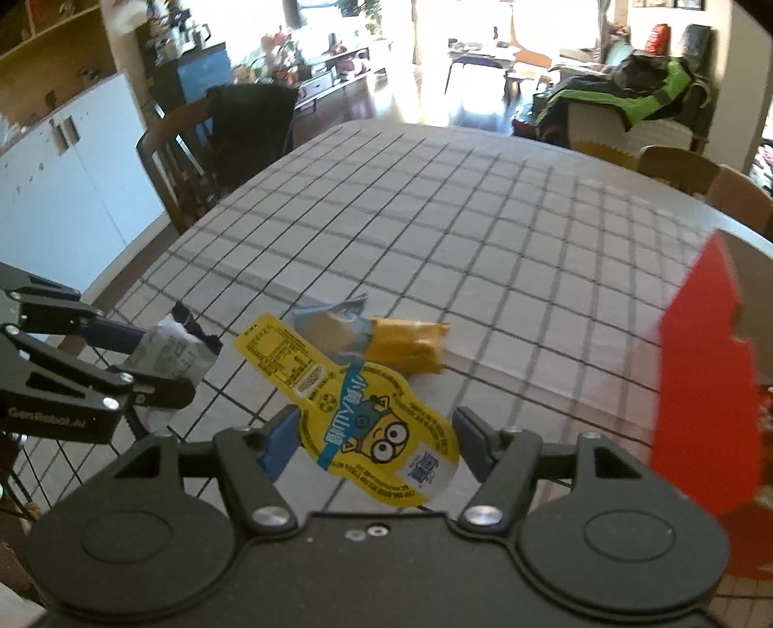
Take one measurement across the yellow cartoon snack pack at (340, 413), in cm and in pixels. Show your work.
True span ~ 4.5 cm
Edges: (314, 459), (370, 362)
Span in the image = sqrt((370 - 314)**2 + (459 - 362)**2) = 112 px
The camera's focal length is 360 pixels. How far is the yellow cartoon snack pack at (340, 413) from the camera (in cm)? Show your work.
Depth = focal length * true span / span in the image = 360 * 4.5 / 112 = 14.5 cm
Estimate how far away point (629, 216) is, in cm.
34.8
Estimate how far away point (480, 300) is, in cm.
28.3
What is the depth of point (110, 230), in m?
1.43
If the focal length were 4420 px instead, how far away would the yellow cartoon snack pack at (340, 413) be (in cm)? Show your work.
Depth = focal length * true span / span in the image = 4420 * 4.5 / 112 = 177.6 cm
